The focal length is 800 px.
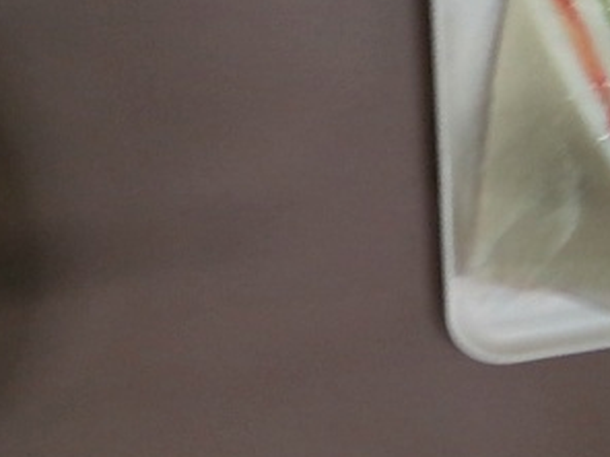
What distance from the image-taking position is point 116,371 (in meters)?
0.407

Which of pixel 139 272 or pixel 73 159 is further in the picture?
pixel 139 272

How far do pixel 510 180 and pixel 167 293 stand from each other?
172mm

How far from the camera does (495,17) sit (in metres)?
0.362

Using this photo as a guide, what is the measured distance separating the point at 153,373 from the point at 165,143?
126 mm

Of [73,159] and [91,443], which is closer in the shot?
[73,159]

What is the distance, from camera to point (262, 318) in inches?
16.01

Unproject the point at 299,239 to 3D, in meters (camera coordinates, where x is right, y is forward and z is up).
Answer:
(-0.003, 0.392, -0.006)

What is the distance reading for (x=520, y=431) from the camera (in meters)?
0.458

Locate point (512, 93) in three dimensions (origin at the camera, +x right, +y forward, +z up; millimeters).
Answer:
(91, 370, 60)

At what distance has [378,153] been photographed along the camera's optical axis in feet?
1.248

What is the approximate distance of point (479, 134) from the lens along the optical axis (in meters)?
0.381

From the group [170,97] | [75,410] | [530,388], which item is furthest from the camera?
[530,388]

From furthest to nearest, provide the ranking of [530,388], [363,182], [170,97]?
[530,388]
[363,182]
[170,97]

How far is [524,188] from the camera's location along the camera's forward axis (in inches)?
15.13

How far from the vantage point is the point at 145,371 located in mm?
410

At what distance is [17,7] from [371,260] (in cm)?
20.4

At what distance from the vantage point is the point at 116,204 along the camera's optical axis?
37.1 cm

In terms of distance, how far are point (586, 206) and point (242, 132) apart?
155 mm

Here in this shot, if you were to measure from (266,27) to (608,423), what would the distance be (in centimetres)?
29.2

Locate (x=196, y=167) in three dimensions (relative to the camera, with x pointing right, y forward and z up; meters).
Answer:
(-0.051, 0.370, 0.028)

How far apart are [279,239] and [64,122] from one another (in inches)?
4.57

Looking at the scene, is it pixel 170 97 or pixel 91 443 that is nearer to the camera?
pixel 170 97
